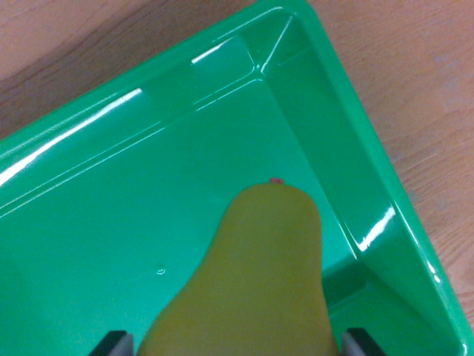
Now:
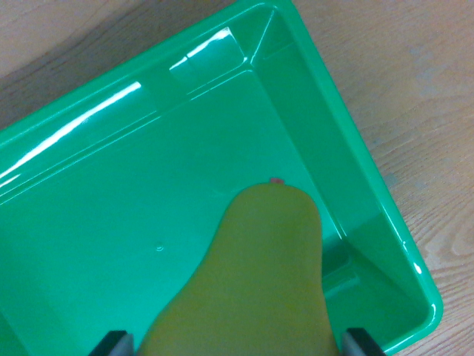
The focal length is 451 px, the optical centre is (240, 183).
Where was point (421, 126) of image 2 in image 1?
[445, 139]
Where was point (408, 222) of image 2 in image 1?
[430, 242]
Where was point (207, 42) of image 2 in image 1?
[215, 50]
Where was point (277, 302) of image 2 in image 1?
moved
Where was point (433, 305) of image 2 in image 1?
[465, 342]
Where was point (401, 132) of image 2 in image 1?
[423, 146]
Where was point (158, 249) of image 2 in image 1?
[159, 272]
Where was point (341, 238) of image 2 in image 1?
[356, 258]
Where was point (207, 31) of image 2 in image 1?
[217, 39]
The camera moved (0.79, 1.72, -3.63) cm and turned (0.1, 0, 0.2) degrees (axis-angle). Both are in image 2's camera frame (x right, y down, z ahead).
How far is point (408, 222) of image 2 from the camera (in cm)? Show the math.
Match in image 1: (430, 242)
Lens distortion: small
With the camera's turn undone = (430, 242) rotated by (-0.1, 0, -0.2) degrees = (430, 242)
Parallax in x = 430 − 408 = 22 px
Pixels from centre = 430 − 240 = 190 px
Depth = (focal length × move right − pixels from centre × move ahead) ÷ parallax = (451 × 0.79 − 190 × (-3.63)) ÷ 22 = (356.29 − (-689.7)) ÷ 22 = 1045.99 ÷ 22 = 47.5 cm
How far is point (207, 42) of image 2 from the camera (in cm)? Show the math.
Match in image 1: (215, 50)
Lens distortion: small
With the camera's turn undone = (215, 50) rotated by (-0.1, 0, -0.2) degrees = (215, 51)
Parallax in y = 51 − 42 = 9 px, too small to triangulate
Depth ≈ 33.7 cm
